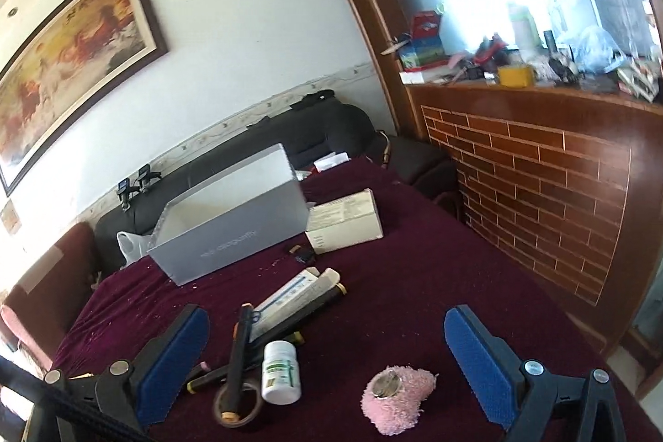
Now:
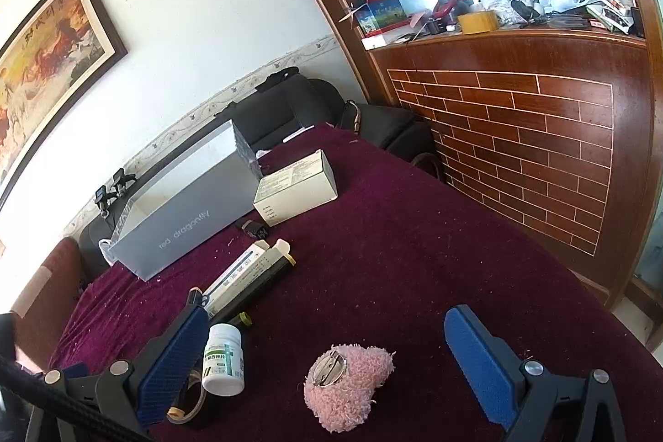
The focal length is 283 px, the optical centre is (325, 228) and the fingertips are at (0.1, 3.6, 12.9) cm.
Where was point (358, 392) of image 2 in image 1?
[411, 402]
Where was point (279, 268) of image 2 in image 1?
[331, 296]
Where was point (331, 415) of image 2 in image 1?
[388, 420]
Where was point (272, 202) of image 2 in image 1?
[324, 233]
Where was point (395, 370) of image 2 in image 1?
[436, 388]
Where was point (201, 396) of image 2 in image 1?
[258, 403]
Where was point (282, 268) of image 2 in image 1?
[334, 296]
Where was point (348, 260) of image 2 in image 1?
[394, 294]
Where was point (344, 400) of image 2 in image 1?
[401, 408]
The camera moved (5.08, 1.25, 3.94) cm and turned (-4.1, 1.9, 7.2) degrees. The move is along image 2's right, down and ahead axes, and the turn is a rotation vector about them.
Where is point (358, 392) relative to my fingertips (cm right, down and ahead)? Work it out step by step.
Match in image 1: (411, 402)
Lens distortion: too large to triangulate
Estimated depth ~ 13.5 cm
Right of the camera ~ 1.8 cm
Down from the camera ~ 8.9 cm
From the fingertips = (right, down, depth) - fingertips = (1.8, 8.9, 13.5) - (0.1, 3.6, 12.9) = (1.7, 5.3, 0.6) cm
Between the fingers? no
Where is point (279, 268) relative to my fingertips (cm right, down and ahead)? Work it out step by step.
Match in image 1: (331, 296)
Lens distortion: small
Without the rotation = (331, 296) rotated by (4.1, -1.9, -7.2) degrees = (329, 274)
Disparity in x = 329 - 279 = 50 px
Pixels from centre = 329 - 325 = 4 px
Depth = (focal length * move right - pixels from centre * move ahead) / disparity = (283 * 5.08 - 4 * 3.94) / 50 = (1437.64 - 15.76) / 50 = 1421.88 / 50 = 28.4 cm
Right of the camera = (x - centre x) * depth / focal length = (279 - 325) * 28.4 / 283 = -4.6 cm
Down from the camera = (y - centre y) * depth / focal length = (268 - 228) * 28.4 / 283 = 4.0 cm
From the fingertips = (right, down, depth) - fingertips = (-4.6, 4.0, 28.4) - (0.1, 3.6, 12.9) = (-4.7, 0.4, 15.5) cm
Between the fingers? no
